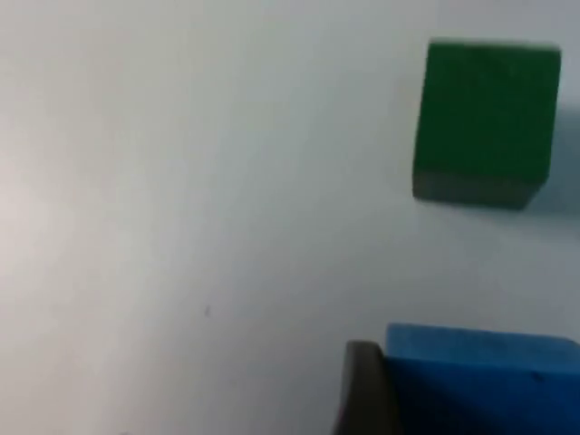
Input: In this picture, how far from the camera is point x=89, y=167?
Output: 11.8 inches
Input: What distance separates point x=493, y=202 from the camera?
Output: 9.6 inches
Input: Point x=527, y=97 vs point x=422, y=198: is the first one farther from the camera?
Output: No
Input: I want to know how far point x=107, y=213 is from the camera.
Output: 11.6 inches
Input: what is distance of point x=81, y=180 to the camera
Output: 11.8 inches
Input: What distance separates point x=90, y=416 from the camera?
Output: 10.9 inches
